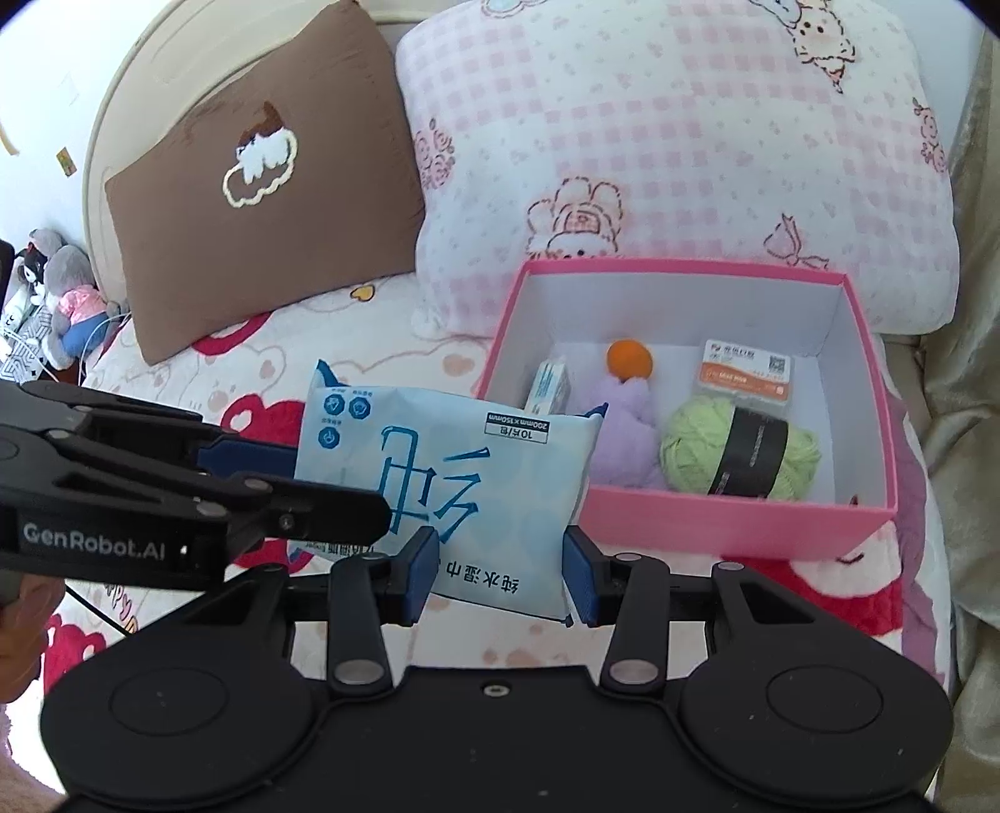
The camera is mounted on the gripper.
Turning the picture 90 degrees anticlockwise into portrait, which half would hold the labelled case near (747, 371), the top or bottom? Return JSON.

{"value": "top"}

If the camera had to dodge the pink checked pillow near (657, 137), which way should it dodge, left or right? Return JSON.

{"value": "left"}

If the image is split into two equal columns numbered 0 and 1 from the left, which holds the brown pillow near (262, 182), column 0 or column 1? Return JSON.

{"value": "column 0"}

